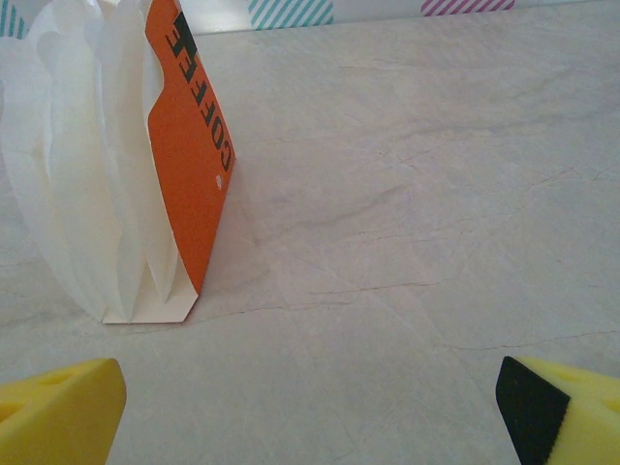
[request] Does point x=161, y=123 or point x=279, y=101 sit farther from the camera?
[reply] point x=279, y=101
